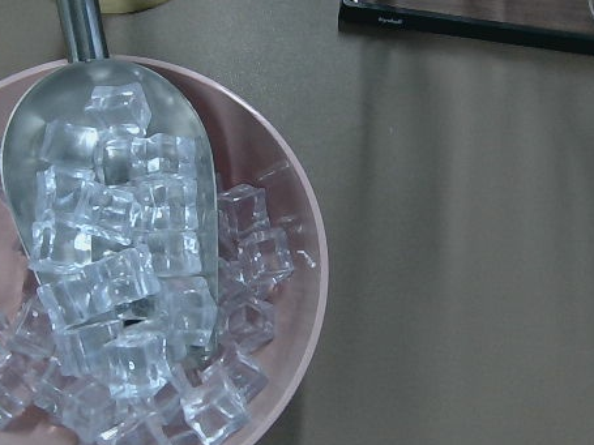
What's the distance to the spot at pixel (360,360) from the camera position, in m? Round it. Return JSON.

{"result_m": 0.35}

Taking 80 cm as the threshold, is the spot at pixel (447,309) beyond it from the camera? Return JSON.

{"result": false}

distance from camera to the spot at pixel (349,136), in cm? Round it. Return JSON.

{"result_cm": 38}

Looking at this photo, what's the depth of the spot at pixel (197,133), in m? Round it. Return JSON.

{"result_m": 0.28}

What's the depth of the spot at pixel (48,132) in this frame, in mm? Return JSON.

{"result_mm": 271}

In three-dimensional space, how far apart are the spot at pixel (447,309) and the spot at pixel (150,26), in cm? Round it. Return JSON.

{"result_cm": 26}

